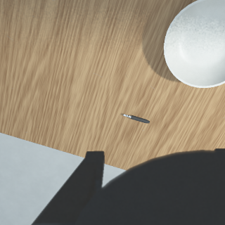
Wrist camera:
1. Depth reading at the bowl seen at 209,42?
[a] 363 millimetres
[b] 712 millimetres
a
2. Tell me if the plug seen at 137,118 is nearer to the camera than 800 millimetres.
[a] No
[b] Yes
b
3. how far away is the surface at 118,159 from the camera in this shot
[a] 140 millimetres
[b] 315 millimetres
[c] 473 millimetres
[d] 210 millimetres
c
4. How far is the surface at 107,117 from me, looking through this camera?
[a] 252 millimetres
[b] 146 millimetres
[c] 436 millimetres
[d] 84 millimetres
c
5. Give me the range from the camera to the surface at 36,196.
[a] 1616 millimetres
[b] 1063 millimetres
a
